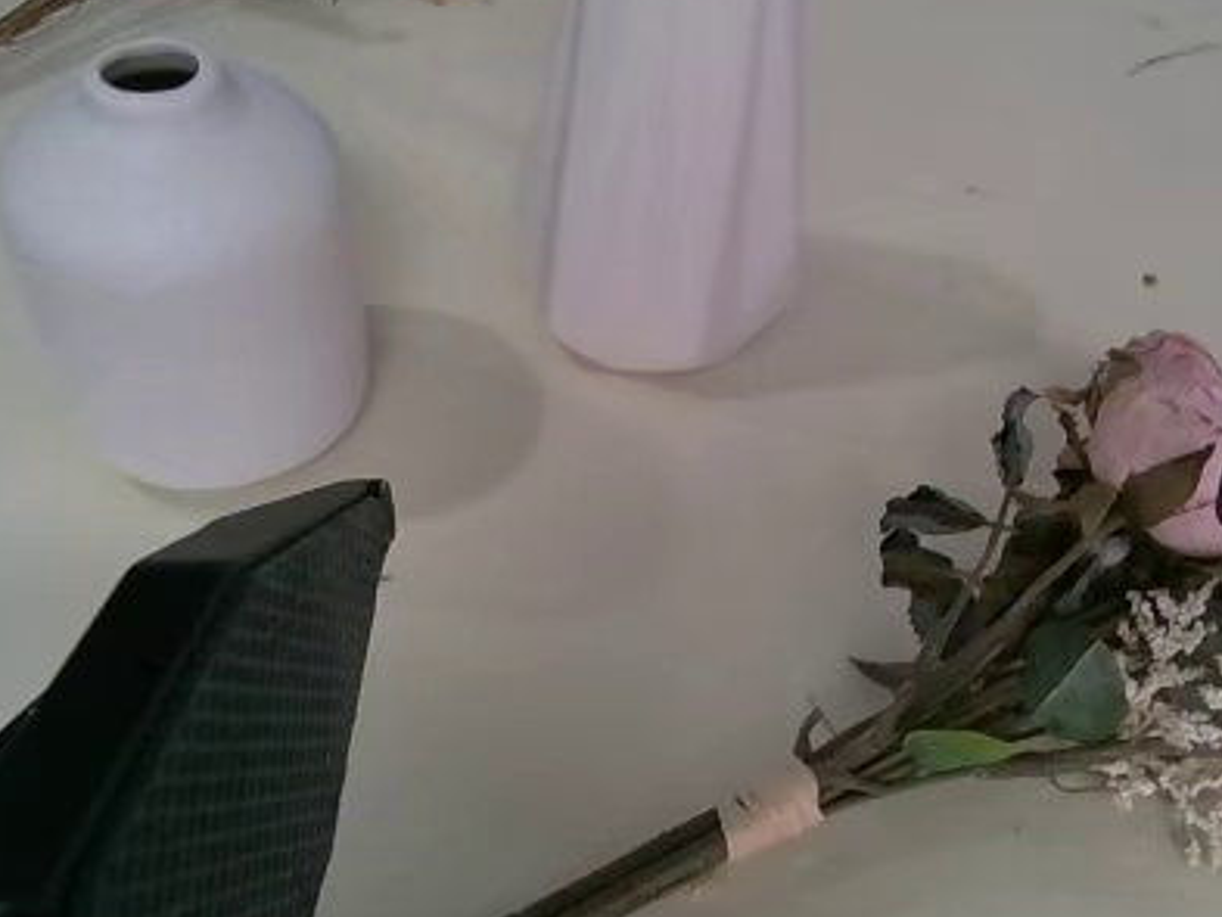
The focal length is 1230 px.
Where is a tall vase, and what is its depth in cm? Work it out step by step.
Position in the image: (670, 203)
Opposite edges: (561, 62), (800, 70)
Size in pixels = sqrt((800 - 561)**2 + (70 - 62)**2) = 239 px
Real size ~ 5.7 cm
Depth = focal length * real size / size in pixels = 1230 * 5.7 / 239 = 29.3 cm
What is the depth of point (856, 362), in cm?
35.8
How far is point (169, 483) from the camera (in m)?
0.295
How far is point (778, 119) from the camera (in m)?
0.302
